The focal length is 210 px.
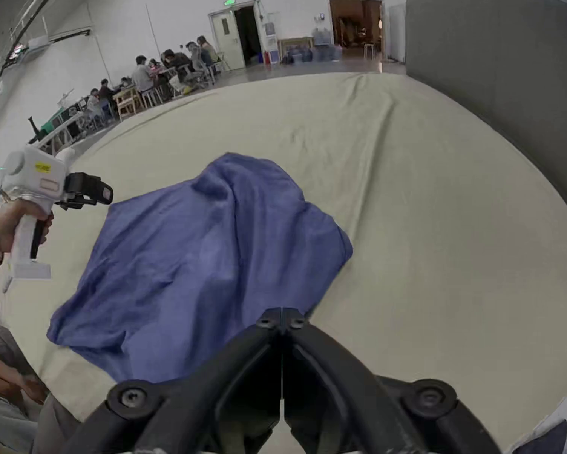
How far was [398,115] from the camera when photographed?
1.614 feet

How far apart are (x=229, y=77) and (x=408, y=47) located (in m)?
5.051

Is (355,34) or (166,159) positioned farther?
(355,34)

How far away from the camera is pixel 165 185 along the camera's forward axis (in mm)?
405

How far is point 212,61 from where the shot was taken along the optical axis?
152.16 inches

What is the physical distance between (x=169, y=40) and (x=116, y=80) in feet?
8.596

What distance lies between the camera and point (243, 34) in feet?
15.523

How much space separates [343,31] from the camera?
15.748 ft

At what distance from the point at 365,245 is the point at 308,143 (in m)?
0.270

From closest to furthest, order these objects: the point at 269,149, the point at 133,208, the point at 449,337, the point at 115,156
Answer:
the point at 449,337
the point at 133,208
the point at 269,149
the point at 115,156

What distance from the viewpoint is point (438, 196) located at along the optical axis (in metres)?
0.278

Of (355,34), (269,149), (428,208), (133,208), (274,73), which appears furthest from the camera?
(355,34)

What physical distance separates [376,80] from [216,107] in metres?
0.756

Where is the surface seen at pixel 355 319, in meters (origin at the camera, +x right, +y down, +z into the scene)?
(0.071, 0.091, 0.192)

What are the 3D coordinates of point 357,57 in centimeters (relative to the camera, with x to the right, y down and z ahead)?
(232.4, -513.7, 493.4)

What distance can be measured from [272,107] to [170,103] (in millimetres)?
849

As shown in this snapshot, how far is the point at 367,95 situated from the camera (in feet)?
2.062

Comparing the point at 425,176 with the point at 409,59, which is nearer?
the point at 425,176

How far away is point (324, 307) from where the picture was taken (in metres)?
0.205

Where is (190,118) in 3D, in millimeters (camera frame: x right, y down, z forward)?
(-363, -418, 711)

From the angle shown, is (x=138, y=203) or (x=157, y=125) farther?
(x=157, y=125)

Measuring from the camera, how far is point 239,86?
38.59 inches

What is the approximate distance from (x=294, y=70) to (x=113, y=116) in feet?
15.496
